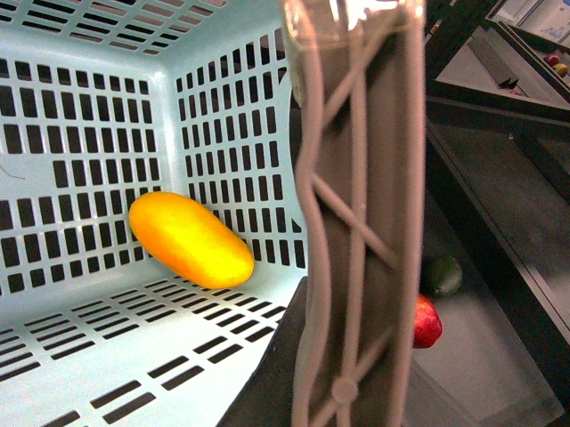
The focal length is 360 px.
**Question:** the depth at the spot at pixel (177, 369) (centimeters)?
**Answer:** 21 cm or so.

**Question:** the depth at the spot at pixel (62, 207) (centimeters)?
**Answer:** 28 cm or so.

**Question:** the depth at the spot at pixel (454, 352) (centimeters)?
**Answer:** 59 cm or so.

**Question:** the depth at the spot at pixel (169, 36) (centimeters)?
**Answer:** 29 cm or so.

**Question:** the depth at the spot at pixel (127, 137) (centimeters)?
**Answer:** 32 cm or so.

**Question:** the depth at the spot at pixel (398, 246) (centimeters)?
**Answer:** 7 cm or so.

